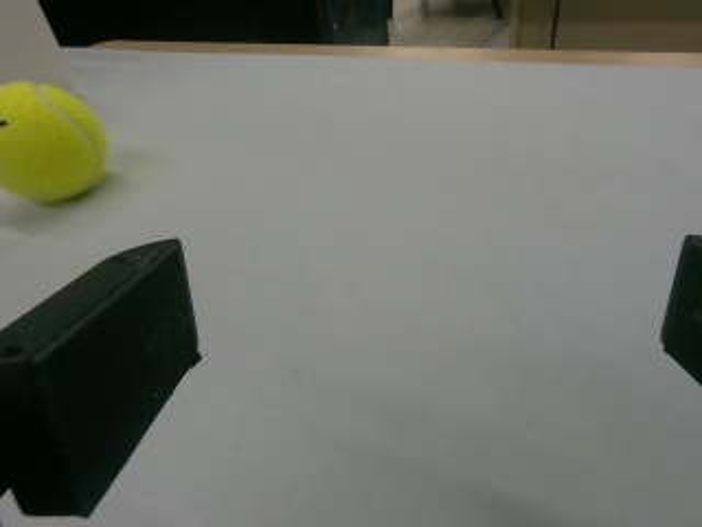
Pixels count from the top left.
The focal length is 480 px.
distance from camera to point <474, 236> = 21.4 centimeters.
can see the ball = Yes.
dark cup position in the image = Dark cup not visible.
point <466, 444> ↔ point <367, 141> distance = 21.5 centimeters.
